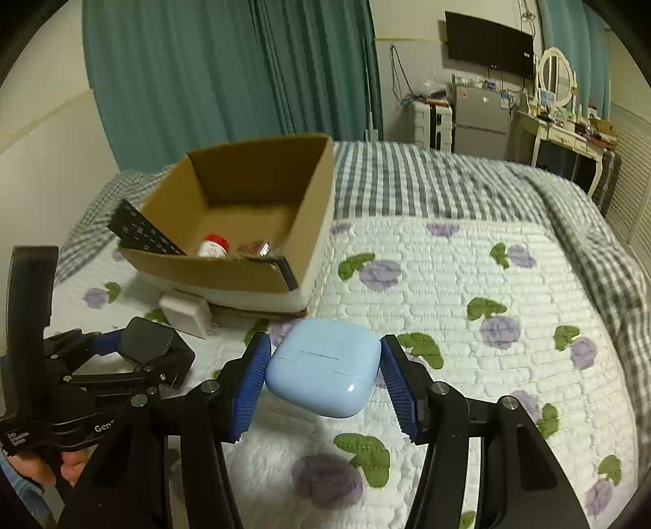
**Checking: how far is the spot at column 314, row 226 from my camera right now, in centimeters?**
23.2 cm

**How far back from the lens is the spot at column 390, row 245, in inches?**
11.7 in

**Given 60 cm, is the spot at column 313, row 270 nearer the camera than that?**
Yes

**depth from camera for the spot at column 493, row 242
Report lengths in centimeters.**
27.7 cm

